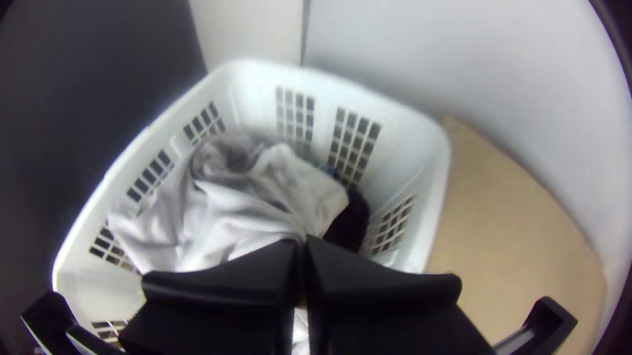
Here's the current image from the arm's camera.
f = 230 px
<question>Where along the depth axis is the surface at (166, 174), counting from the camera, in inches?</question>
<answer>Approx. 13.9in</answer>
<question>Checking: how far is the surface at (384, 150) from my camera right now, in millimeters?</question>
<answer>Approx. 353mm</answer>
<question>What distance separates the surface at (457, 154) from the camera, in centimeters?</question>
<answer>Approx. 28.4cm</answer>
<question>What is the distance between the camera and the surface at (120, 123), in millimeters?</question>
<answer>Approx. 677mm</answer>
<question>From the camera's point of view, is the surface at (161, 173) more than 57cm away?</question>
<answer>Nope</answer>
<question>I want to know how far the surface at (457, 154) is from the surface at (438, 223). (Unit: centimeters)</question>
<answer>Approx. 13.7cm</answer>
